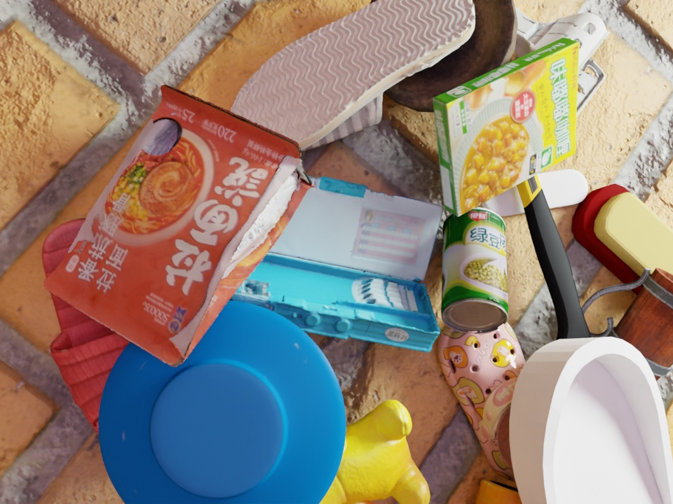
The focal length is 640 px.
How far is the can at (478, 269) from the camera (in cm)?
67.5
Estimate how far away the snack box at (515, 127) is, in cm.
66.1
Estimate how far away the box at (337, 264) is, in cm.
66.2
